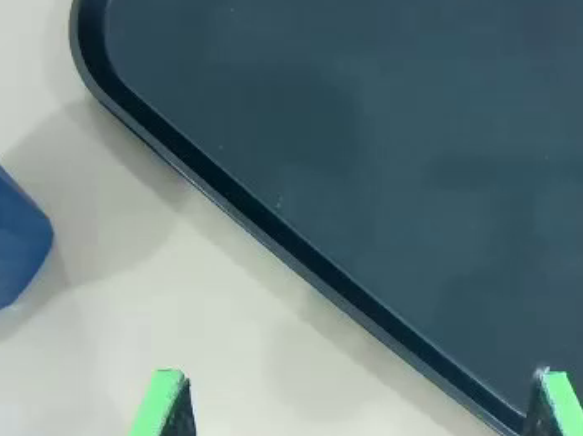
Q1. How far back from the lens is pixel (565,352) (m)?
A1. Depth: 0.267 metres.

Q2. Looking at this photo, what's the depth of pixel (112,19) (m)?
A2. Its depth is about 0.267 metres.

Q3. Along the viewing direction, how far away is pixel (414,115) (m)?
A3. It's about 0.275 metres away.

Q4. how far away is pixel (274,57) from the camera in this shot
Measure in m.
A4. It's 0.272 metres away.

Q5. Along the viewing direction, how far away is pixel (146,312) (m)?
A5. Around 0.256 metres.

Q6. is pixel (417,380) further away than 0.7 metres from cam
A6. No

Q7. how far pixel (274,57) from pixel (112,19)
Measure in m.
A7. Straight line: 0.081 metres.

